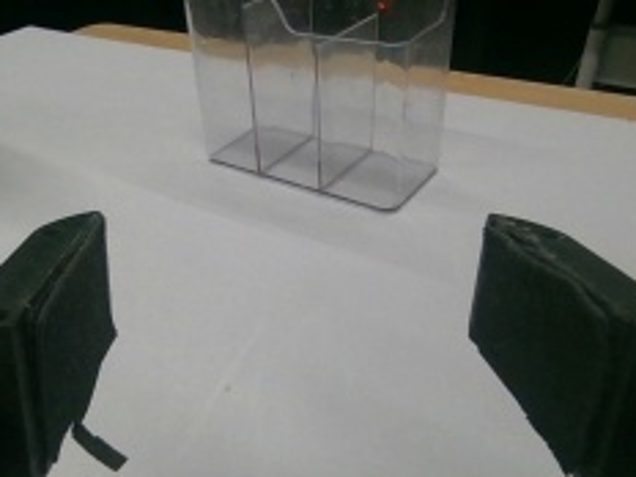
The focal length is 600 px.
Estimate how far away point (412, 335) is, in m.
0.232
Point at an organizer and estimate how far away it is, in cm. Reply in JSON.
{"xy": [322, 42], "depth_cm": 27.1}
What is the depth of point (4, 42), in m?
0.624
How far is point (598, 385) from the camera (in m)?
0.073
